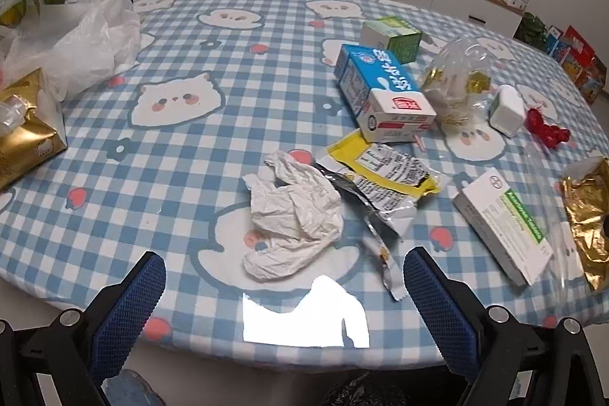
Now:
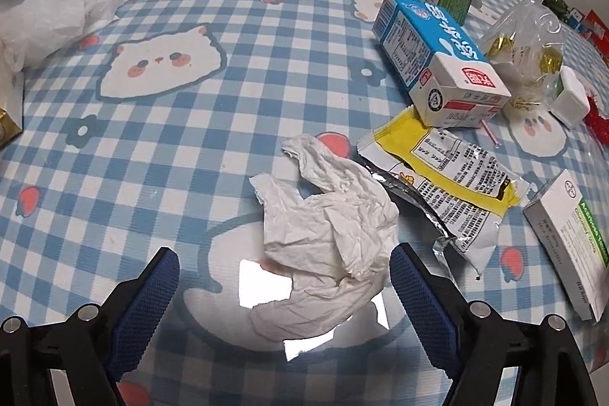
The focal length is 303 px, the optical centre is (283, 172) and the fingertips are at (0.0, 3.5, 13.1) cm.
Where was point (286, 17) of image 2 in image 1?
[269, 65]
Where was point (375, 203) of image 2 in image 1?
[323, 190]
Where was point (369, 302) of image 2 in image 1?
[321, 253]
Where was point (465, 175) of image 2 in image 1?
[394, 173]
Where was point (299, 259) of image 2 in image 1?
[274, 224]
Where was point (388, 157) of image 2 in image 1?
[336, 164]
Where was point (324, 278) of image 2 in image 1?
[290, 239]
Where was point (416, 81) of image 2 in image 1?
[361, 110]
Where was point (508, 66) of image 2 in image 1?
[437, 92]
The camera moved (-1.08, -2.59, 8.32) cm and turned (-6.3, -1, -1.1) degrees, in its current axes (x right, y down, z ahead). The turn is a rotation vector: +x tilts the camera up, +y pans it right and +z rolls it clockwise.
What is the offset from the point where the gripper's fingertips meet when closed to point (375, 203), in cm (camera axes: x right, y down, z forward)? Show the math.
In image 1: (323, 190)
Lens distortion: small
Corrected for the turn = (323, 190) rotated by (6.3, 1, 1.1) degrees = (328, 157)
Disparity in x = 328 - 375 = -47 px
Pixels from centre = 328 - 283 = 45 px
Depth = (focal length · move right - pixels from centre · move ahead) / disparity = (303 · (-1.08) - 45 · 8.32) / (-47) = (-327.24 - 374.4) / (-47) = -701.64 / (-47) = 14.9 cm
Right of the camera ≈ 4.7 cm
Down from the camera ≈ 1.5 cm
Offset = (right, down, depth) - fingertips = (4.7, 1.5, 14.9) - (0.0, 3.5, 13.1) = (4.7, -2.0, 1.8) cm
Would the fingertips close on that exact spot? no
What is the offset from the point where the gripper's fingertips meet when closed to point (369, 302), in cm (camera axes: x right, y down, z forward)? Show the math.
In image 1: (321, 253)
Lens distortion: too large to triangulate
Depth ≈ 14.0 cm
Right of the camera ≈ 4.3 cm
Down from the camera ≈ 6.6 cm
Offset = (right, down, depth) - fingertips = (4.3, 6.6, 14.0) - (0.0, 3.5, 13.1) = (4.3, 3.1, 0.9) cm
Would the fingertips close on that exact spot? no
